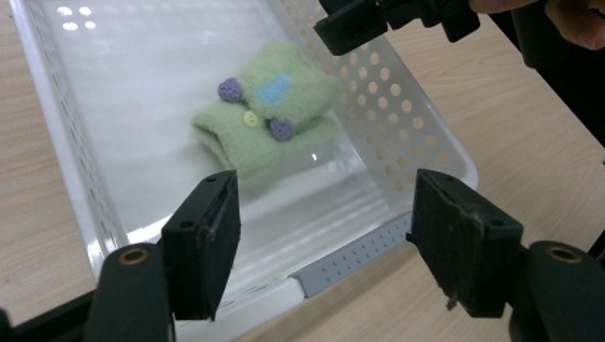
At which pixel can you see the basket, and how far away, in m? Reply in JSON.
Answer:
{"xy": [80, 87], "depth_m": 0.219}

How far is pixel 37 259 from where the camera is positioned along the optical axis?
17.1cm

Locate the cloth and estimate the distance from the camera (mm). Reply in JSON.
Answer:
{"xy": [266, 118], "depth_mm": 215}

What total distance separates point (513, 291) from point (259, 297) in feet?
0.29

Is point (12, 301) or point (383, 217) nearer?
point (12, 301)

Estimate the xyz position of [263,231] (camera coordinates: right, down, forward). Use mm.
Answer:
(-27, 42, 224)

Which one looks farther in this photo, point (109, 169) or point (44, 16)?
point (44, 16)

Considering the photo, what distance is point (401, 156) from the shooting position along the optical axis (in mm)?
244

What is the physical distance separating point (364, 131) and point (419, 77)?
0.513 ft

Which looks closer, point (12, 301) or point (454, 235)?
point (454, 235)

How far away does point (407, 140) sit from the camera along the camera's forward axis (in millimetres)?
237

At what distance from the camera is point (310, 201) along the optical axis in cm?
24.7

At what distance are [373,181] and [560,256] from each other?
0.691ft

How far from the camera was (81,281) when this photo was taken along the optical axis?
0.17 m

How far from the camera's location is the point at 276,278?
0.21m

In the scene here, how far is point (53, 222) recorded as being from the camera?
0.18 m

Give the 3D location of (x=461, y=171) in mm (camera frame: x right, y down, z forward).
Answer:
(103, 0, 205)

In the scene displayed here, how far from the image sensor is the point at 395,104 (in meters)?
0.24

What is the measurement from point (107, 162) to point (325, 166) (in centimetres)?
15.7
